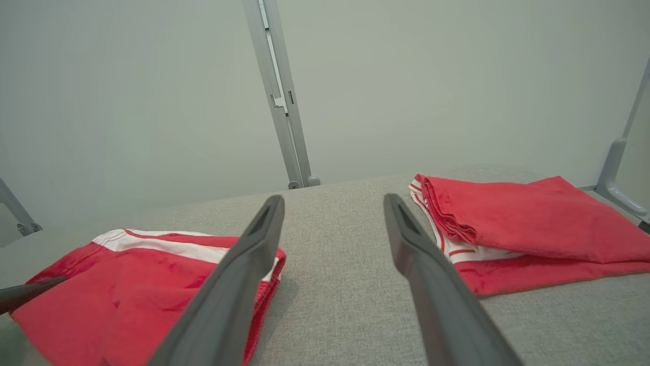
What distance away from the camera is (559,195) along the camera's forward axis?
0.286 meters

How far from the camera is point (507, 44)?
1.763 feet

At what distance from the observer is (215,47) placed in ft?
1.817

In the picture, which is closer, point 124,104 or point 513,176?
point 513,176

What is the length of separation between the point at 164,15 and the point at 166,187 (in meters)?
0.445

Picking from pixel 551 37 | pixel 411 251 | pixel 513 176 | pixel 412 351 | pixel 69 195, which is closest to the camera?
pixel 411 251

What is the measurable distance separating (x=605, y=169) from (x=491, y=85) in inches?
18.70

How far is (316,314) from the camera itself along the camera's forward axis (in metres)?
0.225

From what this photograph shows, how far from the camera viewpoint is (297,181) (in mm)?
717

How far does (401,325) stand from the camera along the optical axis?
0.207m

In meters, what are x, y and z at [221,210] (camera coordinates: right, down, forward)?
(-0.173, 0.048, 0.425)

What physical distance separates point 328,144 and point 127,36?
52.0 centimetres

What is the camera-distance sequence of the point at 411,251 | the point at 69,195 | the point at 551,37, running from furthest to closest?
the point at 69,195 → the point at 551,37 → the point at 411,251

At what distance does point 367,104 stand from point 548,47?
421mm

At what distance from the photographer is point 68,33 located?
1.749 ft

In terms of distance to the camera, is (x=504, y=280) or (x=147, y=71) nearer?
(x=504, y=280)

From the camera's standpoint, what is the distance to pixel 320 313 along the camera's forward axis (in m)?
0.225

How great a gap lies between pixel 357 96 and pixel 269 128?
235mm

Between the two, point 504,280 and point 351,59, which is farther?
point 351,59

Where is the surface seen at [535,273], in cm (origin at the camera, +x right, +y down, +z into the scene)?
(19.3, 8.3, 22.1)

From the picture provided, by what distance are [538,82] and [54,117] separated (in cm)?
122.7

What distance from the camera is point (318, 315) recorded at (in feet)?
0.732

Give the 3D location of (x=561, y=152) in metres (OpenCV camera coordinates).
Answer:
(0.644, -0.081, 0.653)
